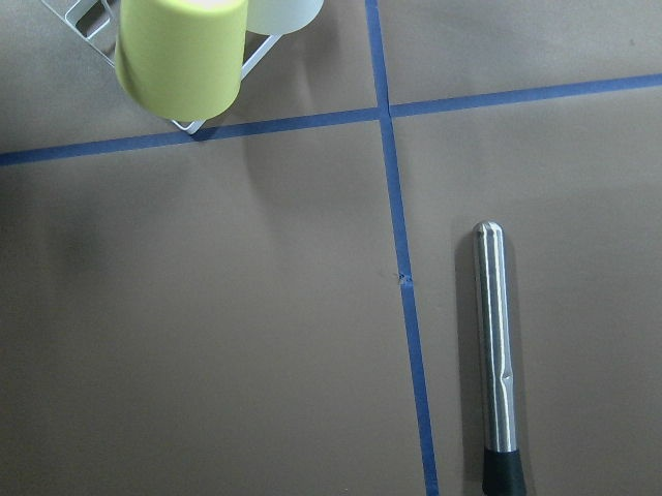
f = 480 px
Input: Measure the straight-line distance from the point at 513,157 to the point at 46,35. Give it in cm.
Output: 38.3
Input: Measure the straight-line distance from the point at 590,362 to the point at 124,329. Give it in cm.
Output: 36.8
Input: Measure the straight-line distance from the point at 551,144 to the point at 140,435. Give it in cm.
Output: 39.9
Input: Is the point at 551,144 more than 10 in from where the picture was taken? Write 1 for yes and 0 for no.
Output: 1
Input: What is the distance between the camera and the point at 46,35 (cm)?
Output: 37.9
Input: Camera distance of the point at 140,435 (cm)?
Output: 37.7
